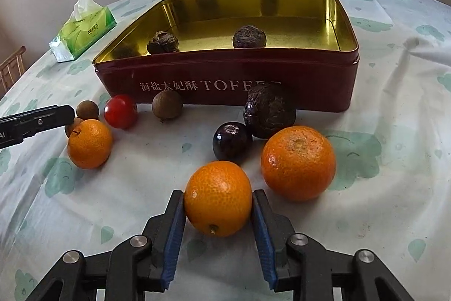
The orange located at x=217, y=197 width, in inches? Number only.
1.3
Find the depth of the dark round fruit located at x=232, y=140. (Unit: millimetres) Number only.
138
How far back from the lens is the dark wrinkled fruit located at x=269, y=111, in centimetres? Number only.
14.2
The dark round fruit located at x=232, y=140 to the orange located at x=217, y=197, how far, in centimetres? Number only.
4.5
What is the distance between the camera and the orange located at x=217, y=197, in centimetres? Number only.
10.3
